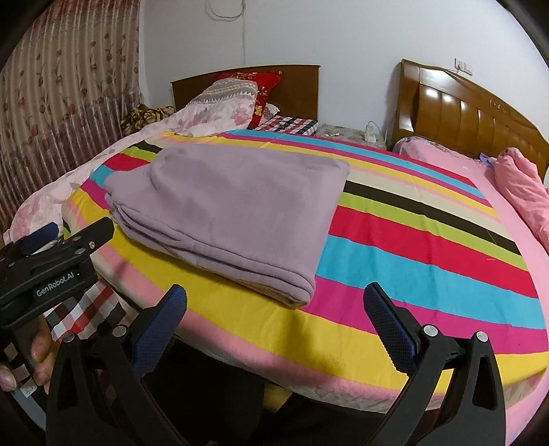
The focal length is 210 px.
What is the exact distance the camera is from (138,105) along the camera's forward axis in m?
1.68

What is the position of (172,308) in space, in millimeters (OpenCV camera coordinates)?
(-50, 39, 88)

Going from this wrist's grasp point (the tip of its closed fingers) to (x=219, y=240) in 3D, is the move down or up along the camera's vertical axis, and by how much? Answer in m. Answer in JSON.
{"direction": "up", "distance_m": 0.026}

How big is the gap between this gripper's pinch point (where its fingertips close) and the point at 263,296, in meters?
0.06

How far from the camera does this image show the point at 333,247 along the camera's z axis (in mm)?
229

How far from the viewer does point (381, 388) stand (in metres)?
0.11

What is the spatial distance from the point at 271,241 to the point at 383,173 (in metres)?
0.34

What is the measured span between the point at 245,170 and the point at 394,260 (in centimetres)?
21.4

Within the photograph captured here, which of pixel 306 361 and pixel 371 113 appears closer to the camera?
pixel 306 361

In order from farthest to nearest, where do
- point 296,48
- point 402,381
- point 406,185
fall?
point 296,48, point 406,185, point 402,381

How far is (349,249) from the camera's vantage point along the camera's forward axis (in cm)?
22.7

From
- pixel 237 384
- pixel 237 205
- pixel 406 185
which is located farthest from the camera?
pixel 406 185

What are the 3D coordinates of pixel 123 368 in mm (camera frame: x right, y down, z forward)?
(-48, 44, 42)

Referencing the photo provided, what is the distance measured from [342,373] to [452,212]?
1.137 feet

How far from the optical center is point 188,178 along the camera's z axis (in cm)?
25.2

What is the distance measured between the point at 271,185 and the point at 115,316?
0.44 metres

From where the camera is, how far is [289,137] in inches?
22.35

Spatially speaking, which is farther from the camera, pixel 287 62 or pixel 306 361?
pixel 287 62

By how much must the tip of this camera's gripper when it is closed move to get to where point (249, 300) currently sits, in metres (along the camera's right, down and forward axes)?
(-0.025, 0.028, 0.050)

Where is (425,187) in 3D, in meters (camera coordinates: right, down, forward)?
(0.311, -0.083, 0.354)

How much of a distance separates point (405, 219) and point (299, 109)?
4.945 ft

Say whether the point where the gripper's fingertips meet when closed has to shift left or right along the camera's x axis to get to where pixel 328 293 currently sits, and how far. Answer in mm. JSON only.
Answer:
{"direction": "right", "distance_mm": 48}

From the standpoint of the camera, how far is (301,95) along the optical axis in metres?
1.39

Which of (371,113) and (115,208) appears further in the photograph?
(371,113)

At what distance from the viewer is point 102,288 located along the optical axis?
1.268 ft

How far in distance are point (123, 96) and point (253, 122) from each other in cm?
163.0

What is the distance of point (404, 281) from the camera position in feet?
0.61
